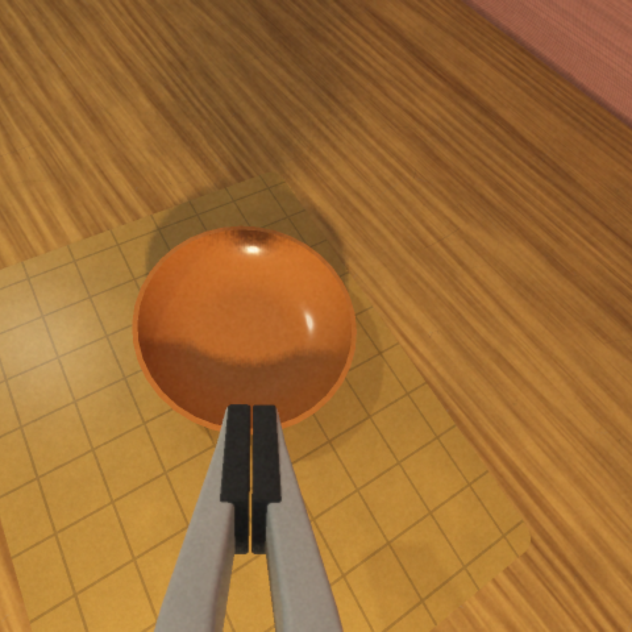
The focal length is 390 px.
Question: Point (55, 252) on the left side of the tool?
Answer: Yes

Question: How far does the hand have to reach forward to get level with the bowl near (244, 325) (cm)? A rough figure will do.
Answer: Around 12 cm

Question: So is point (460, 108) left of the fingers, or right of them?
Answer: Right

